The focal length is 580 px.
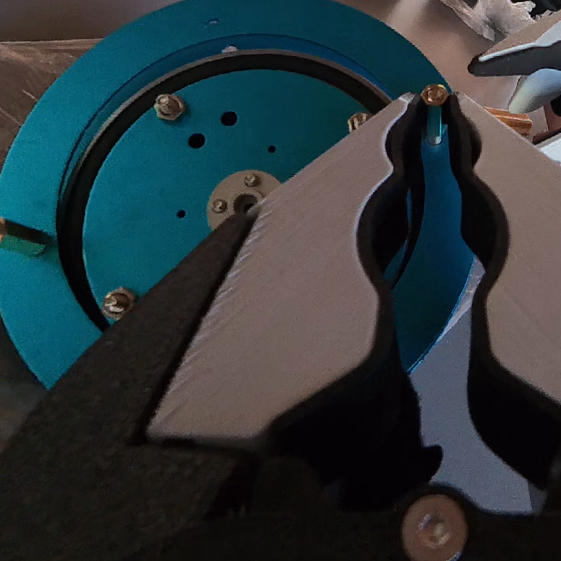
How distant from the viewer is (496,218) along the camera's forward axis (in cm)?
9.0

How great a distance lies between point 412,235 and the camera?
14.6 cm

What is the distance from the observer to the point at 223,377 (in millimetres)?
77

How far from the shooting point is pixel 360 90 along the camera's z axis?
0.498 ft

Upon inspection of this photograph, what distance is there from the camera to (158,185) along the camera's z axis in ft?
0.525

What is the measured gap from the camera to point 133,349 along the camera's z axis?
8.3 centimetres

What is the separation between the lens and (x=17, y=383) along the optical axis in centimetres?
16.5

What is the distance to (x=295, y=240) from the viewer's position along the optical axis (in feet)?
0.303

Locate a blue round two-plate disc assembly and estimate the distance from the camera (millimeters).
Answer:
(138, 134), 160 millimeters
